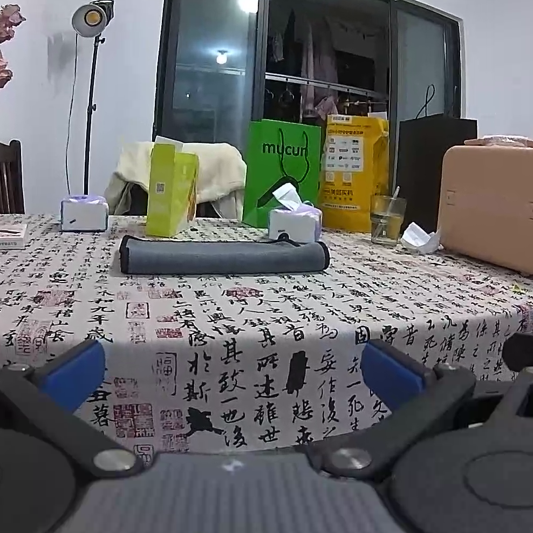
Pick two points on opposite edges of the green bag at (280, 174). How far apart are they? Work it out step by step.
Actual size ~ 18.9 cm
Opposite edges: (246, 172), (319, 177)
Apparent size = sqrt((319 - 246)**2 + (177 - 172)**2) = 73 px
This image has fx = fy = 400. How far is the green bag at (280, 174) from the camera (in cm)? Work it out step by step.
Distance = focal length * actual size / apparent size = 400 * 18.9 / 73 = 103.6 cm
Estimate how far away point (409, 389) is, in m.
0.103
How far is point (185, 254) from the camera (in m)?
0.529
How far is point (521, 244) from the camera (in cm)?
60.8
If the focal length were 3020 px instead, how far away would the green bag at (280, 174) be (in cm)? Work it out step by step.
Distance = focal length * actual size / apparent size = 3020 * 18.9 / 73 = 781.9 cm
